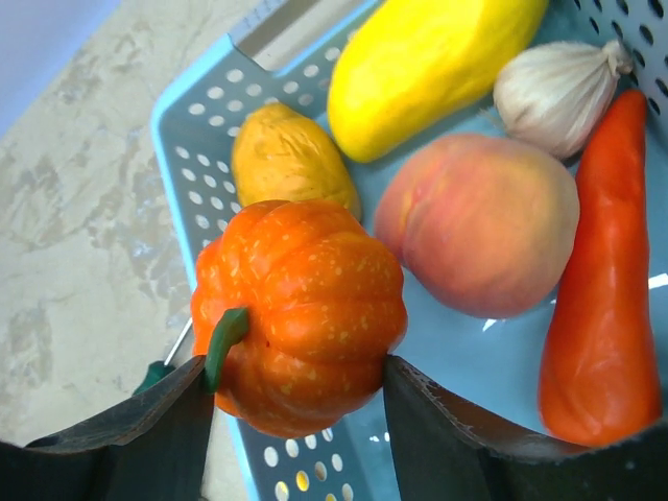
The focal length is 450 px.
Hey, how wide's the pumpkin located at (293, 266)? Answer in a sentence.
Measured across, the pumpkin located at (293, 266) comes to 6.5 centimetres.

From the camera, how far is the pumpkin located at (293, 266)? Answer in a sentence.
The camera is separated from the pumpkin located at (293, 266) by 12.1 centimetres.

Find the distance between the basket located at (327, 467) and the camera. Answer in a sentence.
In camera coordinates, the basket located at (327, 467) has a depth of 21.8 centimetres.

